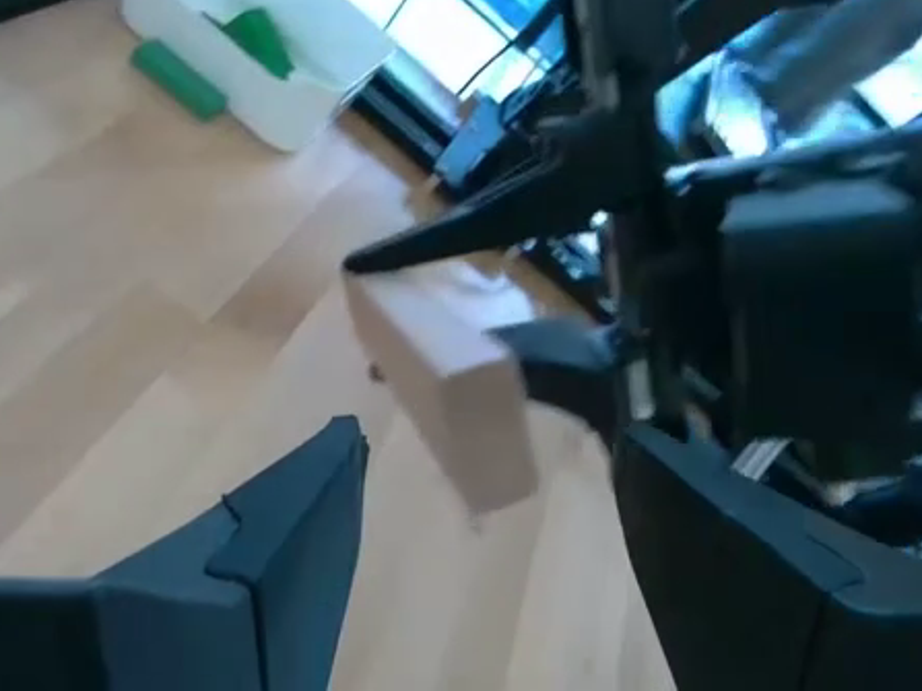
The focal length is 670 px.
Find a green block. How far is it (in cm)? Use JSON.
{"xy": [155, 60], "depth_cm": 51.9}
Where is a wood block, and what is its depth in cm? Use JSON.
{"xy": [448, 370], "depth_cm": 13.7}
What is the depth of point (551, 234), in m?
0.20
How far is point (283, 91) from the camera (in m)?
0.53
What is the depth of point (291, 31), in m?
0.63
